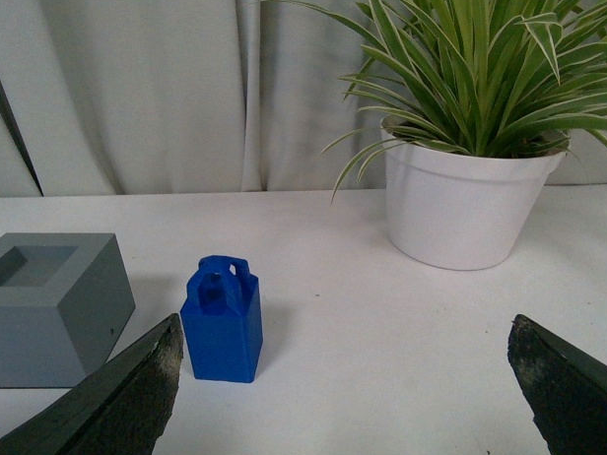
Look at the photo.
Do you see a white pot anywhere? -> yep
